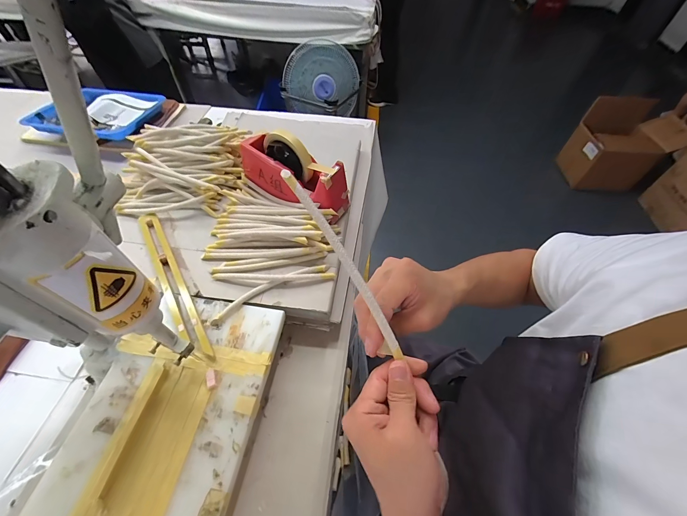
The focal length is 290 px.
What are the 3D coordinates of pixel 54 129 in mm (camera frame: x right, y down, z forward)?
(-703, -313, 714)

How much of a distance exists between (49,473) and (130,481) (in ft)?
0.284

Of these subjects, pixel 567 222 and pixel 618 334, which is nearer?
pixel 618 334

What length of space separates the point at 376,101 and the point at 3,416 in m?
2.307

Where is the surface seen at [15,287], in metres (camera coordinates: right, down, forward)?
(-0.206, 0.019, 0.185)

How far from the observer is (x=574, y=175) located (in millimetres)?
1624

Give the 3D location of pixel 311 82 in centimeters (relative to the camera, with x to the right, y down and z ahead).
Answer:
(-16.2, -89.2, 149.2)

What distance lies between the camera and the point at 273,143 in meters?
0.488

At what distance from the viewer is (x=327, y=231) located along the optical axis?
10.20 inches

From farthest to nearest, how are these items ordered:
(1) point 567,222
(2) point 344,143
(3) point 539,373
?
(1) point 567,222 → (2) point 344,143 → (3) point 539,373

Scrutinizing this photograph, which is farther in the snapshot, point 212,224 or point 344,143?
point 344,143

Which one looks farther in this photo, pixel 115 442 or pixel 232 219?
pixel 232 219

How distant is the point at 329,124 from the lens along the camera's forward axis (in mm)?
760

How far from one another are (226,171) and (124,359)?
1.167ft

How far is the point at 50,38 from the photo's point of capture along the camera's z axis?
170 mm

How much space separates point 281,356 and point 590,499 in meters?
0.365

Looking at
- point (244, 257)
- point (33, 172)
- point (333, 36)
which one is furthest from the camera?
point (333, 36)

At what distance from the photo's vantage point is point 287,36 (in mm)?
1561

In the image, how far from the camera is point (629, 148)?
151.7cm

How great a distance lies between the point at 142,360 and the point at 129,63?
1.766 meters

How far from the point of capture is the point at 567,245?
1.177 ft

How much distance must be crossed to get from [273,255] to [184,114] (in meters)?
0.681

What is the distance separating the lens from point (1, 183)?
164 millimetres
